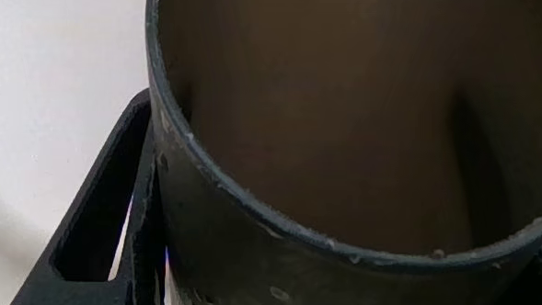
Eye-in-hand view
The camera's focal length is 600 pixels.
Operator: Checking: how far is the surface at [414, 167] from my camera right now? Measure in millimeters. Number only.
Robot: 143
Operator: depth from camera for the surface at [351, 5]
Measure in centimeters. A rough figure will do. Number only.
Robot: 13
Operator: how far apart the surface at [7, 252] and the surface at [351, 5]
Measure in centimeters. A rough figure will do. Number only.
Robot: 28
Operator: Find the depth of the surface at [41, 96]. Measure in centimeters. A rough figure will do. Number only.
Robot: 24
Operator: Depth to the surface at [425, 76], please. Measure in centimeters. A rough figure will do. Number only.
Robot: 13
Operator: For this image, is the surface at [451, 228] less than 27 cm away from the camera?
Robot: Yes.
